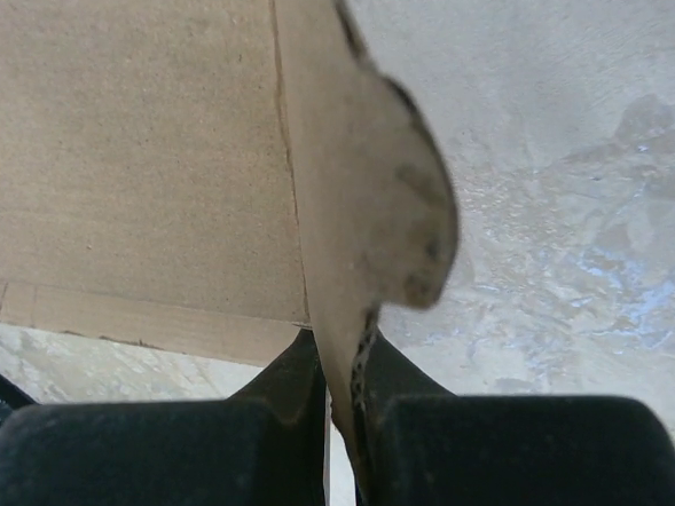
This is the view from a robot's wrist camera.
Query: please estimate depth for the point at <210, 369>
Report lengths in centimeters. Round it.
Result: 26 centimeters
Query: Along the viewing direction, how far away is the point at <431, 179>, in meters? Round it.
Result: 0.19 meters
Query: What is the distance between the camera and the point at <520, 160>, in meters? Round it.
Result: 0.18 meters
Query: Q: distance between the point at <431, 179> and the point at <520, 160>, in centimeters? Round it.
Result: 4 centimeters
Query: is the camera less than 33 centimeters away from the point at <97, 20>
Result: yes
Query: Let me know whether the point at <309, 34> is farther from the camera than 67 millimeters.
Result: yes
